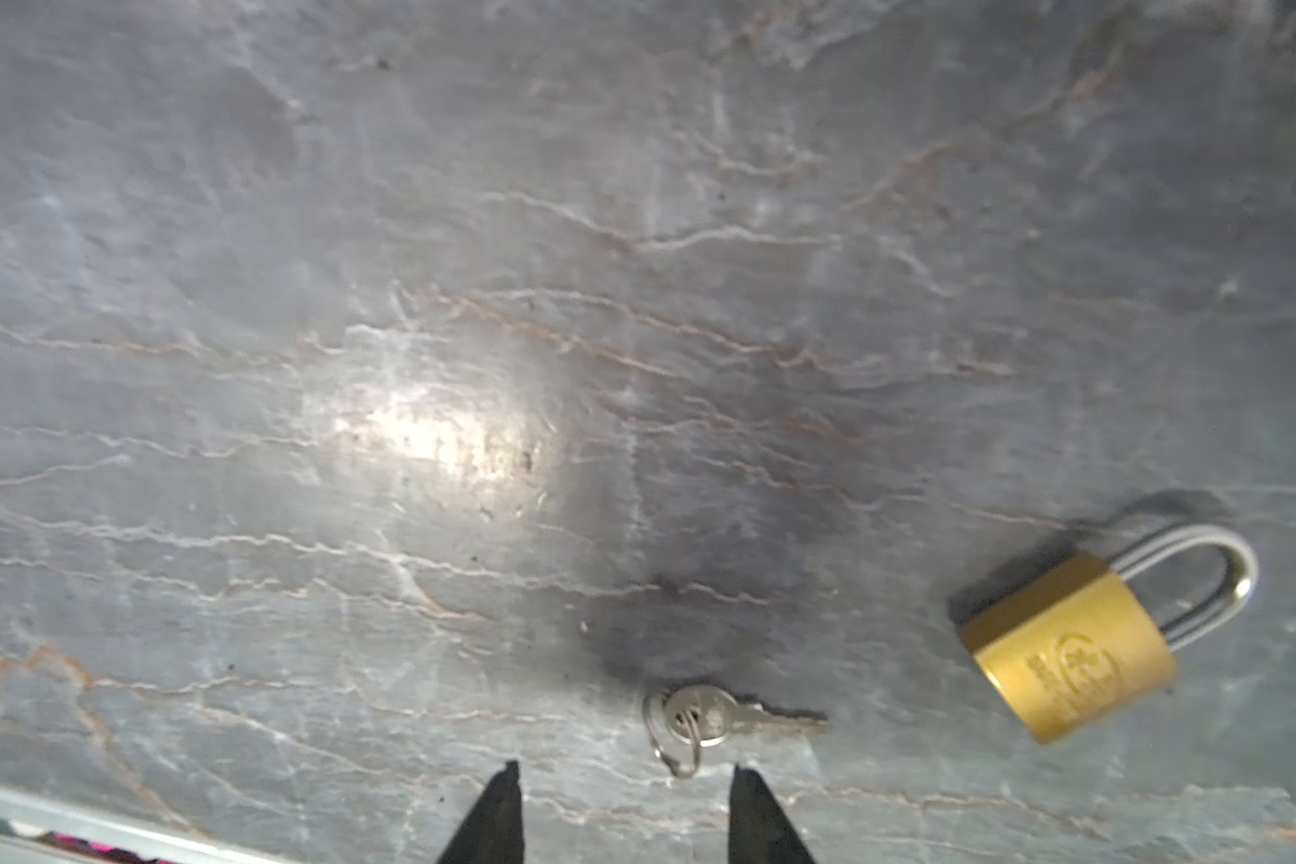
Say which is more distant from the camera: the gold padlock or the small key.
The small key.
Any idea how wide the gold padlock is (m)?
0.025 m.
